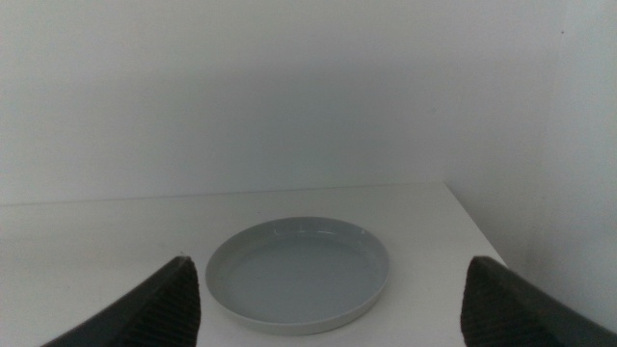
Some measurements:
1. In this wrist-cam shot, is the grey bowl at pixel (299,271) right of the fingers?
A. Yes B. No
B.
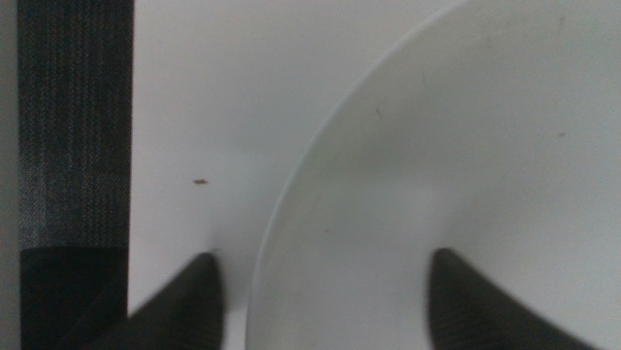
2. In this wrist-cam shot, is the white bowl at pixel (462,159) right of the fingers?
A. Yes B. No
A.
